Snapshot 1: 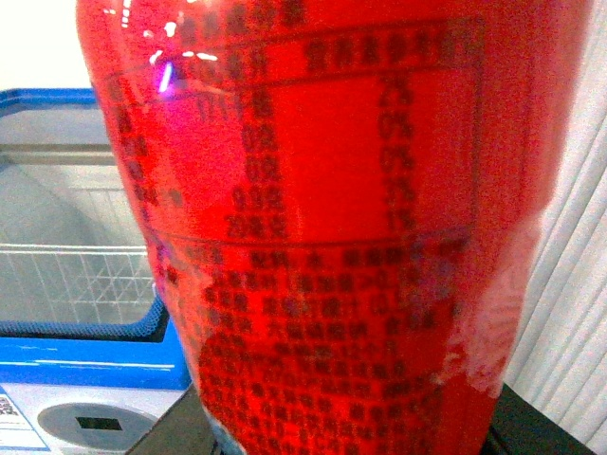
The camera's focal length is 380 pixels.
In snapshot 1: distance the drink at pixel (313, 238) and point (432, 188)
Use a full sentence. The drink at pixel (313, 238) and point (432, 188) sit about 1.7 cm from each other.
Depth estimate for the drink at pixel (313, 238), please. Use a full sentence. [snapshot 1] Seen from the camera, the drink at pixel (313, 238) lies at a depth of 5.0 cm.
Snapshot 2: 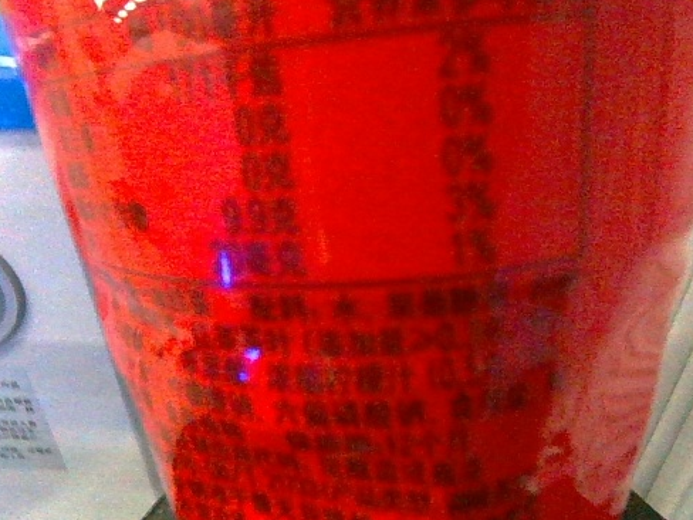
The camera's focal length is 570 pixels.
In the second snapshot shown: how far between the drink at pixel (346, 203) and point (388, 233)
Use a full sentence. The vector from the drink at pixel (346, 203) to point (388, 233) has a length of 0.5 cm.
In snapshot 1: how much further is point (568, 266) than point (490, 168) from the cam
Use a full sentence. Point (568, 266) is farther from the camera than point (490, 168) by 44.9 cm.
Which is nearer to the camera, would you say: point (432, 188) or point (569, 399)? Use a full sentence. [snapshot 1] Between point (432, 188) and point (569, 399), the one more in the foreground is point (432, 188).
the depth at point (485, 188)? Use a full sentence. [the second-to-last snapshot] Seen from the camera, point (485, 188) lies at a depth of 5.5 cm.
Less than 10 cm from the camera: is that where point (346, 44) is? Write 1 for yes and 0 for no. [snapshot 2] 1
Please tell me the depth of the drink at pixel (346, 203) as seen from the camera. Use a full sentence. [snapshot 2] In camera coordinates, the drink at pixel (346, 203) has a depth of 5.2 cm.
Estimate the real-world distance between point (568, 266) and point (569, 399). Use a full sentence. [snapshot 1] Point (568, 266) and point (569, 399) are 20.7 cm apart.
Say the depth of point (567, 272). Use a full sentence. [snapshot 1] Looking through the camera, point (567, 272) is about 50.7 cm away.
